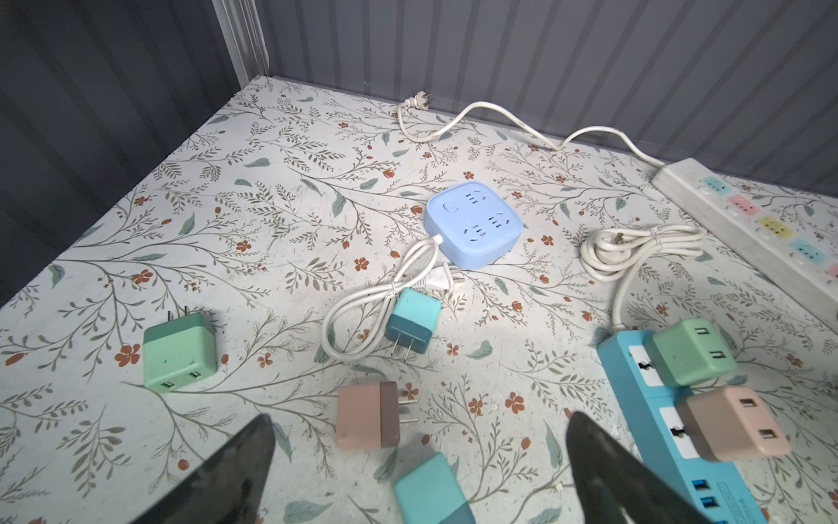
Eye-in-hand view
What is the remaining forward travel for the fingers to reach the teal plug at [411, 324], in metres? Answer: 0.149
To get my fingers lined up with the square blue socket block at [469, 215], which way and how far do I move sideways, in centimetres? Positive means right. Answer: +6.3
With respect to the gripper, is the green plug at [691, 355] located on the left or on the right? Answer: right
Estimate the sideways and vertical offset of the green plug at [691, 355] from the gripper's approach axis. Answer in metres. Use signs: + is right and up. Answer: [+0.220, -0.081]
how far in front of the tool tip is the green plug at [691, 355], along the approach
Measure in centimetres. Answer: 11.5
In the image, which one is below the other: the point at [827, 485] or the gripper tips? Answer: the point at [827, 485]
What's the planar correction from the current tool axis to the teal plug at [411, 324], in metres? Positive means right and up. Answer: [-0.004, -0.076]
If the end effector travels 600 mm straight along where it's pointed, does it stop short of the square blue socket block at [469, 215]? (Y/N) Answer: N
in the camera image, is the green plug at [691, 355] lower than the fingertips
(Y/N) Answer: N
